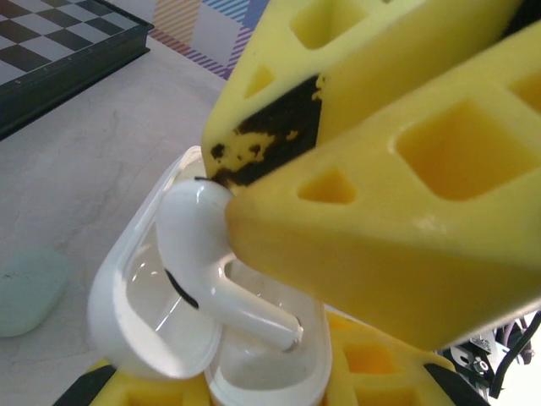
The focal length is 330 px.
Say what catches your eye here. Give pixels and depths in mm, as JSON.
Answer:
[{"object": "pale teal case", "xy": [30, 288], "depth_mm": 217}, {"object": "white charging case", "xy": [270, 372], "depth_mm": 54}, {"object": "earbud", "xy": [199, 245], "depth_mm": 56}]

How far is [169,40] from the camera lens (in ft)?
2.226

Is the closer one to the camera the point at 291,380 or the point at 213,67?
the point at 291,380

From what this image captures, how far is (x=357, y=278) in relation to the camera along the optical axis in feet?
0.127

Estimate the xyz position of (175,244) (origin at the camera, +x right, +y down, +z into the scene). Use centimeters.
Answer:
(-1.5, 0.7, 5.5)

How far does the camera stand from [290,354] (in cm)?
5.6

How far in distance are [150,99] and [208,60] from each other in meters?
0.262

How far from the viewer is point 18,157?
0.313 m

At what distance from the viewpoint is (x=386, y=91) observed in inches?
2.01

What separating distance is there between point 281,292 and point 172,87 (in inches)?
20.07

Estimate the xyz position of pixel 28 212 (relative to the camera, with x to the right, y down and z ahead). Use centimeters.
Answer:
(-20.2, 0.7, 28.0)

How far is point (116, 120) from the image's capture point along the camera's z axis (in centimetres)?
40.6

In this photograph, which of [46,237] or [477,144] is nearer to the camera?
[477,144]

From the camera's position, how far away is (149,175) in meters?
0.365

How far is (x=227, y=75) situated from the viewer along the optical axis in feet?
2.241

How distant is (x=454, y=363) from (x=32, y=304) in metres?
0.391

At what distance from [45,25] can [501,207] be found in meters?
0.531

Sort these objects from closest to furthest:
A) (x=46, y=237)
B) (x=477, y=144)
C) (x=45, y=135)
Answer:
1. (x=477, y=144)
2. (x=46, y=237)
3. (x=45, y=135)
